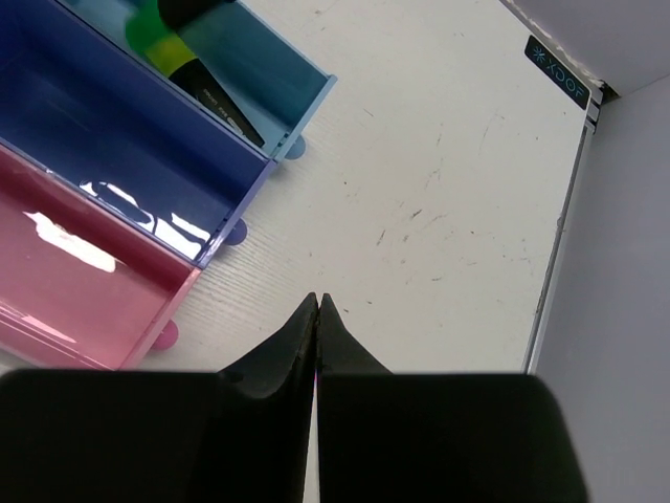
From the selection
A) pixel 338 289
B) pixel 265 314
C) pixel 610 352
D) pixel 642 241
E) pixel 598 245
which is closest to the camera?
pixel 265 314

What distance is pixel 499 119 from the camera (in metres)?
0.426

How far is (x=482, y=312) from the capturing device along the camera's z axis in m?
0.378

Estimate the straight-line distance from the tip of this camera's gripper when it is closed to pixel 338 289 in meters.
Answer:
0.172

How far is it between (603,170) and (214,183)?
0.475m

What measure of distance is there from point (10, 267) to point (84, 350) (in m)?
0.063

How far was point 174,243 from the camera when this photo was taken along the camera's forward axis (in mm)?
273

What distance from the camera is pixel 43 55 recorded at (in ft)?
0.817

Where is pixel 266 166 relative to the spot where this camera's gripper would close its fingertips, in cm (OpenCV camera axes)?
(-3.3, -6.8, 8.3)

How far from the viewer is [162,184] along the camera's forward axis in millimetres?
276

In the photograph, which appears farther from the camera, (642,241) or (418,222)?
(642,241)

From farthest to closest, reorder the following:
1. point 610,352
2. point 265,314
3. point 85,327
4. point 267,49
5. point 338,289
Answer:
point 610,352, point 338,289, point 265,314, point 267,49, point 85,327

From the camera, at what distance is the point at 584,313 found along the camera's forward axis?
434 millimetres

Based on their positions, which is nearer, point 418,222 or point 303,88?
point 303,88

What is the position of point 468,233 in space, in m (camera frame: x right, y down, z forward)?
(0.125, -0.023, 0.386)

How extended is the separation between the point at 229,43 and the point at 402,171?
17.2cm

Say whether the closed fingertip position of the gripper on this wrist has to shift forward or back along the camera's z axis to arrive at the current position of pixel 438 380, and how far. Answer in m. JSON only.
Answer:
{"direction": "back", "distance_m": 0.116}

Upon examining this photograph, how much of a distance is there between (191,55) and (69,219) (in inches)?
5.36

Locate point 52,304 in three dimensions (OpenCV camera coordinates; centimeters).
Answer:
(-16.7, 2.8, 24.0)

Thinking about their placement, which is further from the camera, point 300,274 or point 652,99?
point 652,99

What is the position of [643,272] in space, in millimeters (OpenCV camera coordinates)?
(304, 15, 400)

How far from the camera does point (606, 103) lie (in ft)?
1.819

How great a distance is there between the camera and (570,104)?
18.93 inches

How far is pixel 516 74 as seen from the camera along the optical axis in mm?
449

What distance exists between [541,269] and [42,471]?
17.89 inches

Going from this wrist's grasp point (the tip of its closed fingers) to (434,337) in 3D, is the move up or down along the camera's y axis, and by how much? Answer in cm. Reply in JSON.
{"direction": "down", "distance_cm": 5.2}

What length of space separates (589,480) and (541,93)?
39.6 centimetres
